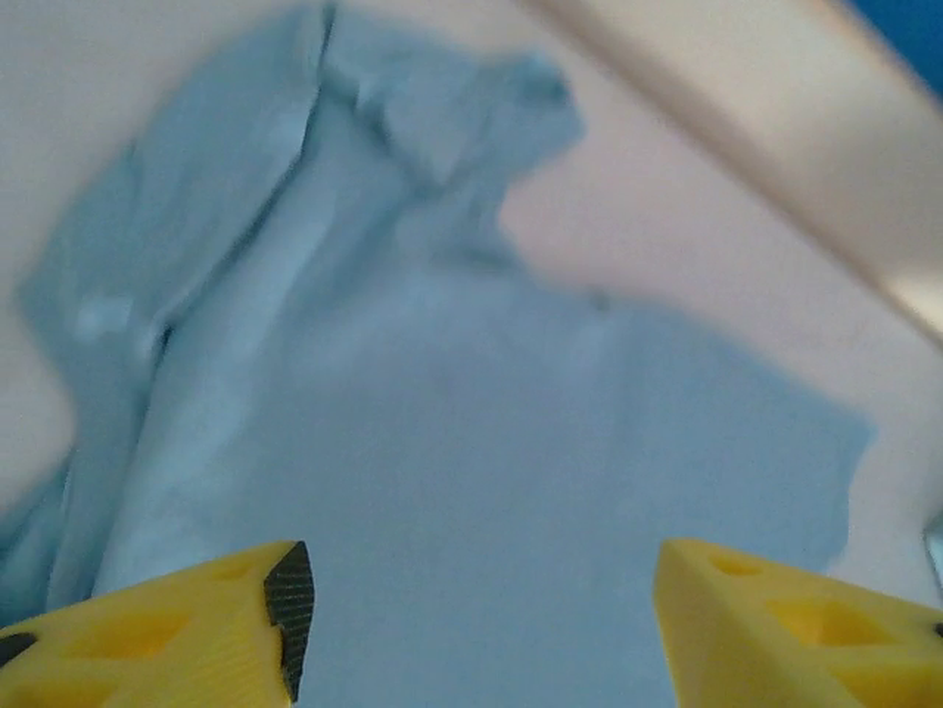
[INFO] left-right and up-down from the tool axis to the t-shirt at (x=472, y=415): Left by 0.3 centimeters / down by 10.7 centimeters.
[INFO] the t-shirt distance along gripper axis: 22.0 centimeters.
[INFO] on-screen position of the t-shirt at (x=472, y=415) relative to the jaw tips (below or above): Above.
